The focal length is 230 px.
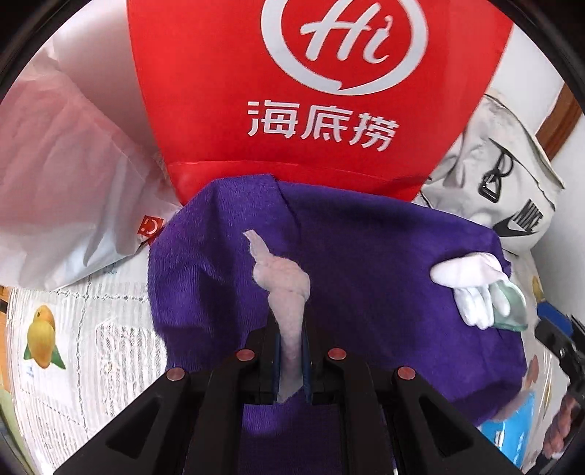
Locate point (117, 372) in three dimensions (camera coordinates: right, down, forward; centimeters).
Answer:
(-12.9, 9.0, 11.5)

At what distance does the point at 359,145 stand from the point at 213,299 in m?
0.139

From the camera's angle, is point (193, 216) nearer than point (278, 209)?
Yes

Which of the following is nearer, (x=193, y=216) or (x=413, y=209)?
(x=193, y=216)

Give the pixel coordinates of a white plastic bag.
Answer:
(65, 175)

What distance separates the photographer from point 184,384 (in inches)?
2.40

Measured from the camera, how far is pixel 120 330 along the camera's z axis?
0.426ft

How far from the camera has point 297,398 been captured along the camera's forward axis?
0.413 feet

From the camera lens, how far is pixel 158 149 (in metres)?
0.143

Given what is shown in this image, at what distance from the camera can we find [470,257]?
156 mm

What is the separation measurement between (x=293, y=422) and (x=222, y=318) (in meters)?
0.085

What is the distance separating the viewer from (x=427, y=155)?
0.138 m

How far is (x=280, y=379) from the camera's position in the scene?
0.092m

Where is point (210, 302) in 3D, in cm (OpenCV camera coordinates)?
(-4.6, 2.9, 12.6)

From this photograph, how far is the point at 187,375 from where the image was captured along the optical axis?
0.217 feet

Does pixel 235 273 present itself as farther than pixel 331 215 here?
No

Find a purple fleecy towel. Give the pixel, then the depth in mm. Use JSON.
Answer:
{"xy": [365, 263], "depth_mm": 180}

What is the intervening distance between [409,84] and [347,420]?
0.159 m

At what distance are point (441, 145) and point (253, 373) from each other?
7.44 inches
